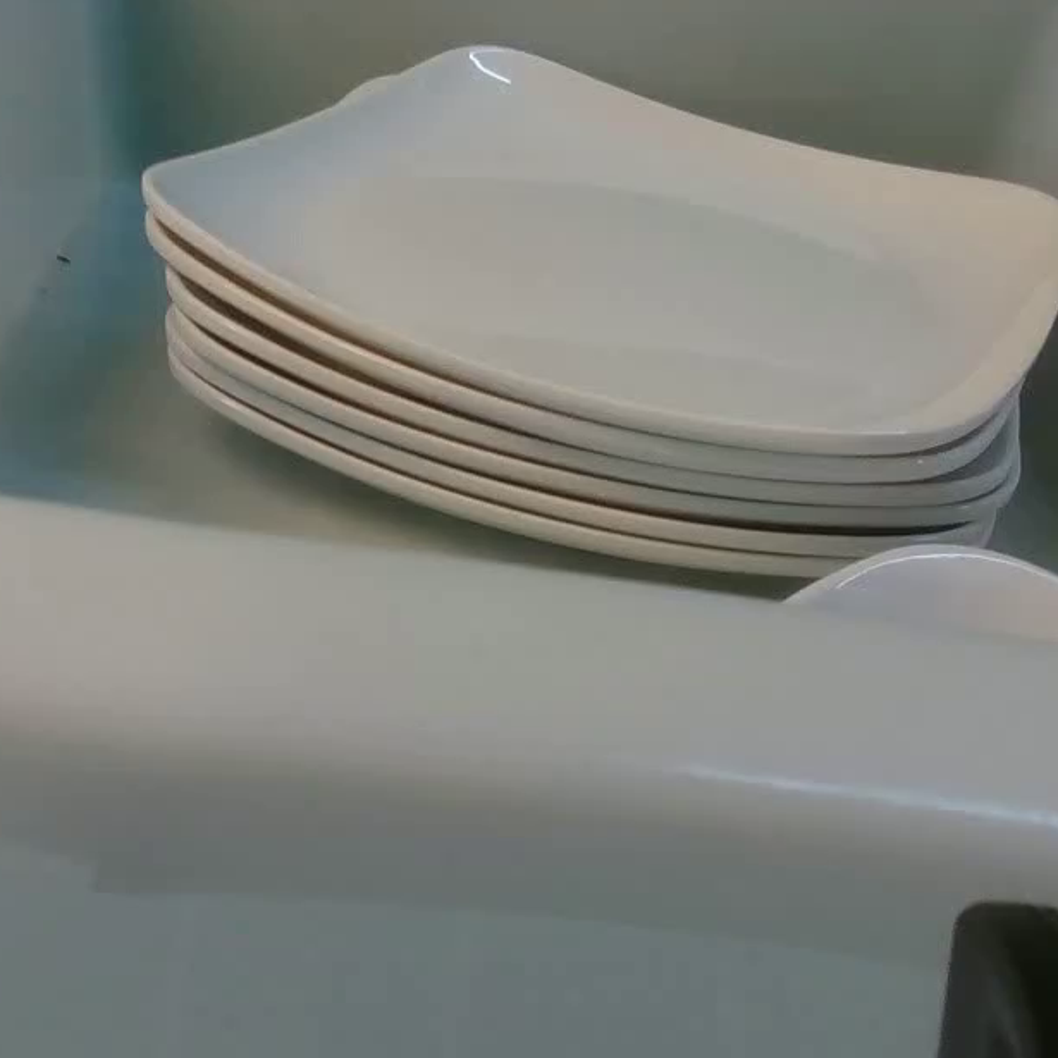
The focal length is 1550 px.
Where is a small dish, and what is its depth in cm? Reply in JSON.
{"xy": [671, 274], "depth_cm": 44.5}
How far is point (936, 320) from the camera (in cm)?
43.3
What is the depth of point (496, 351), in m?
0.381
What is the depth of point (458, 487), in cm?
39.0
